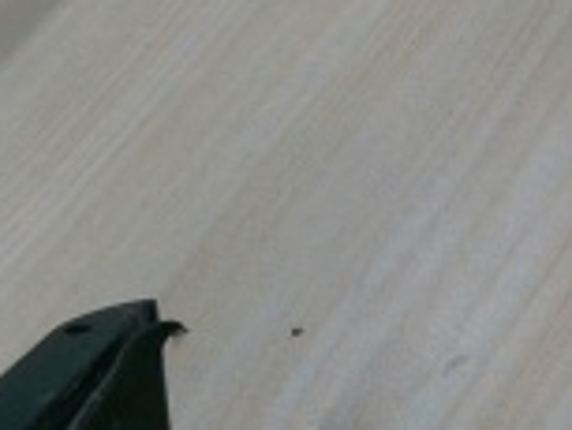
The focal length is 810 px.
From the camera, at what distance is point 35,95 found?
0.596 feet

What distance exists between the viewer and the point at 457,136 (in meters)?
0.151

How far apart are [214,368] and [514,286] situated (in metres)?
0.052

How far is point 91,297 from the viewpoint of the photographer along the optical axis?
0.152m

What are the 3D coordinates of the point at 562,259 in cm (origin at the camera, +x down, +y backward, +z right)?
(0.7, -13.2, 4.7)

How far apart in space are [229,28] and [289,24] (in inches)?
0.51

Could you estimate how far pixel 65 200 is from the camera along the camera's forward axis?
6.50 inches

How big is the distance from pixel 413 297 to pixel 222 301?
0.034 meters

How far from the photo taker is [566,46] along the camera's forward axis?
0.155 metres

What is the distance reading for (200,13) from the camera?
0.601 feet

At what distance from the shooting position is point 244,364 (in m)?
0.137

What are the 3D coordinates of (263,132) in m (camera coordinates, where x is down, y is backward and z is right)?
(-0.016, -0.162, -0.004)

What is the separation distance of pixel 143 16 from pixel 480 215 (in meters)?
0.090

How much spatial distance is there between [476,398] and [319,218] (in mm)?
44

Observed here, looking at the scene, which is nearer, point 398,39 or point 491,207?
point 491,207

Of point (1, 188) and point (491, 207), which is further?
point (1, 188)

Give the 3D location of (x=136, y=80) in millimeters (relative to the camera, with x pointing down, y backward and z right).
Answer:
(-27, -177, -30)

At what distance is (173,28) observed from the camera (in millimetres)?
183

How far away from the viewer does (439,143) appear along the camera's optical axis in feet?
0.495

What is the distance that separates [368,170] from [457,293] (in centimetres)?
3.1
